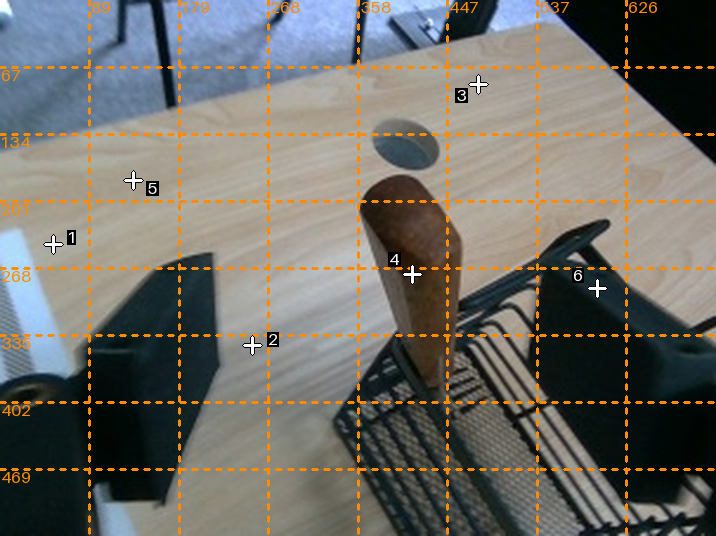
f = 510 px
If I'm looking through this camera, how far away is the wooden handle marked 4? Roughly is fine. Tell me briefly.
The wooden handle marked 4 lies at roughly 6 centimetres from the camera.
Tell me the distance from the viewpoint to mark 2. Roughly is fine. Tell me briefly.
The camera sees mark 2 at a depth of 26 centimetres.
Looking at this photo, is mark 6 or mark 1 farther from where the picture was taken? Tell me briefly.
Measured from the camera, the farther of mark 6 and mark 1 is mark 1.
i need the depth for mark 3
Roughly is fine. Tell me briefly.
In camera coordinates, mark 3 has a depth of 43 centimetres.
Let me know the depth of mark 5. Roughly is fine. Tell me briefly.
The z-distance from the camera to mark 5 is 30 centimetres.
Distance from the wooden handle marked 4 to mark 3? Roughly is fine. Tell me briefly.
Between mark 3 and the wooden handle marked 4, the distance is 41 centimetres.
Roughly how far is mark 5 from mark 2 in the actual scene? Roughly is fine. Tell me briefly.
Mark 5 and mark 2 are 13 centimetres apart.
